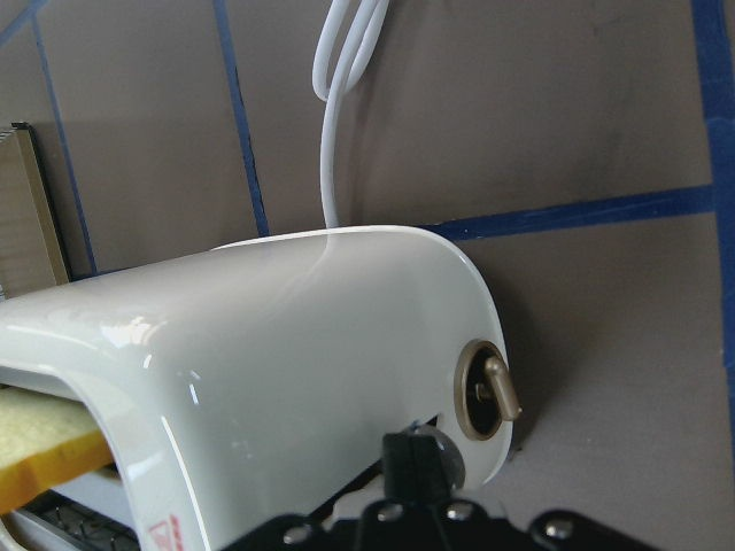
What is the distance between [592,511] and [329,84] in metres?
0.238

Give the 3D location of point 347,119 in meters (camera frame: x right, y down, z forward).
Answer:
(-0.014, -0.079, 0.276)

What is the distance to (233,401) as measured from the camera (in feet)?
0.451

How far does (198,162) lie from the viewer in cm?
36.1

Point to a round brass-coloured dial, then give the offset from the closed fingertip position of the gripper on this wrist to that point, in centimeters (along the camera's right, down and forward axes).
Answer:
(486, 392), offset (3.3, -1.3, 4.7)

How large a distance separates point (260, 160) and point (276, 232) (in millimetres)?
45

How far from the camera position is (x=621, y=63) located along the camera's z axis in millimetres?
196

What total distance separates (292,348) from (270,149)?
0.630ft

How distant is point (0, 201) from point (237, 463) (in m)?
0.561

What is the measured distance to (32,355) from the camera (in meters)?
0.170

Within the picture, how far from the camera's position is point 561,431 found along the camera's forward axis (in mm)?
240

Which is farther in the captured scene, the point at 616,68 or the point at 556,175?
the point at 556,175

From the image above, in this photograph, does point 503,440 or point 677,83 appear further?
point 503,440

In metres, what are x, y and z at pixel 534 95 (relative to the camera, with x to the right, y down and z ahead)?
(0.066, -0.072, 0.217)

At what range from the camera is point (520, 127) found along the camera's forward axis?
0.732 ft

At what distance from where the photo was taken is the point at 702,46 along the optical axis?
180 mm

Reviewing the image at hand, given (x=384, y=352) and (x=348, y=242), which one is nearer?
(x=384, y=352)

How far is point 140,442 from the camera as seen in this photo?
0.459 feet
